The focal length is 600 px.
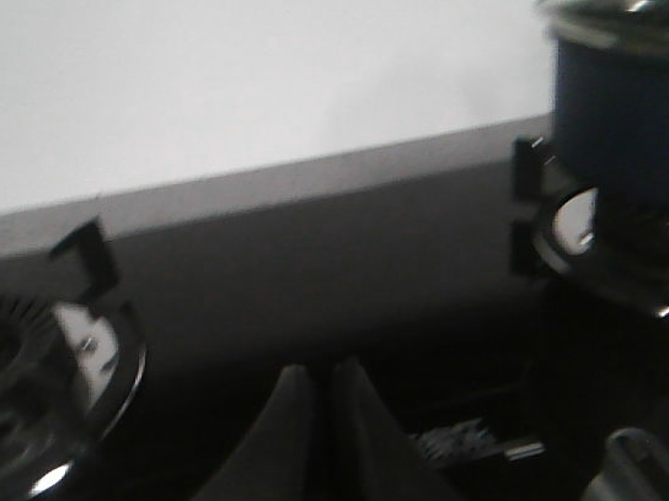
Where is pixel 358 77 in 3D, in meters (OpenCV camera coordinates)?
(0.023, -0.166, 0.577)

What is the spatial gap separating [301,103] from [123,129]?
0.166 m

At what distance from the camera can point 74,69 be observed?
1.672ft

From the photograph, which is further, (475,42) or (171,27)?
(475,42)

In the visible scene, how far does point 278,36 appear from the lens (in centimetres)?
54.2

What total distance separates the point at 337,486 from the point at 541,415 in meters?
0.222

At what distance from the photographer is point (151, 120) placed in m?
0.543

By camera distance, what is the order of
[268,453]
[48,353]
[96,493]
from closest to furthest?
[268,453] < [96,493] < [48,353]

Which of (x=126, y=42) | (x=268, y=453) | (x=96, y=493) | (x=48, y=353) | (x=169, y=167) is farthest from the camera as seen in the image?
(x=169, y=167)

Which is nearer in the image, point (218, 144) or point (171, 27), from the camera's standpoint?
point (171, 27)

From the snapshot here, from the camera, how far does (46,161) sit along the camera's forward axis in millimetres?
537

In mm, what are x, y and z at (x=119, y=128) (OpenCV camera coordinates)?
(-193, -110, 539)

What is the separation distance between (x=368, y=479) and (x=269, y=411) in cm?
2.7

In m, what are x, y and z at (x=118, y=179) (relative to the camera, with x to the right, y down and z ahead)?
(-0.200, -0.066, 0.557)

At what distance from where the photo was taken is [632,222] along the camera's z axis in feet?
1.092

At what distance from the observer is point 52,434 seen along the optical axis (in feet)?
0.899

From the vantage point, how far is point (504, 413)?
28.3 cm

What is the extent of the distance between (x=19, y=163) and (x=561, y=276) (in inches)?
18.02

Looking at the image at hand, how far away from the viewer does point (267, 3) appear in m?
0.526

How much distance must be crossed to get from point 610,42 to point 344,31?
31.7 centimetres

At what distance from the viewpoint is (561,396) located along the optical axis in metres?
0.289

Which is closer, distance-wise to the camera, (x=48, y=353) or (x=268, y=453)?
(x=268, y=453)

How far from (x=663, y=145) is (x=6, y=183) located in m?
0.512
